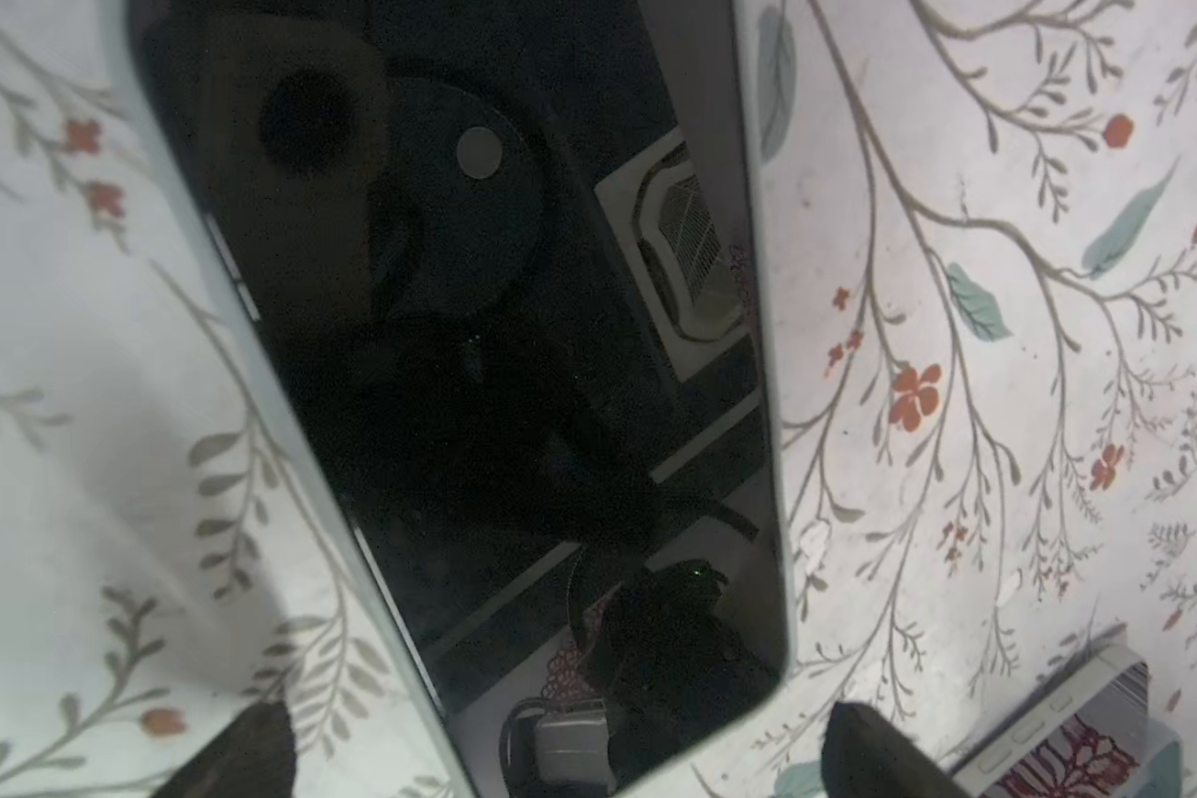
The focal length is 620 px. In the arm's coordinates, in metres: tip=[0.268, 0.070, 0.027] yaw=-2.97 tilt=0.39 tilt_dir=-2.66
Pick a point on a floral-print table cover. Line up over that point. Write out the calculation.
Floral-print table cover: at (1121, 79)
Spot straight below the gripper: (530, 644)
Gap right in the image ≈ 0.125 m
Gap up in the image ≈ 0.091 m
Image right, in the arm's axes = (cos(yaw), sin(yaw)) = (cos(-2.97), sin(-2.97)) = (-0.985, -0.171)
Image up, in the arm's axes = (-sin(yaw), cos(yaw)) = (0.171, -0.985)
Move = gap right × image right + gap up × image up = 0.125 × (-0.985, -0.171) + 0.091 × (0.171, -0.985) = (-0.108, -0.111) m
Target = tip + move = (0.268, 0.070) + (-0.108, -0.111) = (0.160, -0.041) m
Length of the move = √((-0.108)² + (-0.111)²) = 0.155 m
Lined up before moving (within 0.02 m)? 0.155 ≥ 0.02, so no
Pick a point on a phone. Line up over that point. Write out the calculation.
Phone: at (437, 83)
Spot straight below the gripper: (530, 644)
Gap right in the image ≈ -0.010 m
Gap up in the image ≈ 0.087 m
Image right, in the arm's axes = (cos(yaw), sin(yaw)) = (cos(-2.97), sin(-2.97)) = (-0.985, -0.171)
Image up, in the arm's axes = (-sin(yaw), cos(yaw)) = (0.171, -0.985)
Move = gap right × image right + gap up × image up = -0.010 × (-0.985, -0.171) + 0.087 × (0.171, -0.985) = (0.025, -0.084) m
Target = tip + move = (0.268, 0.070) + (0.025, -0.084) = (0.293, -0.014) m
Length of the move = √(0.025² + (-0.084)²) = 0.088 m
Lined up before moving (within 0.02 m)? 0.088 ≥ 0.02, so no
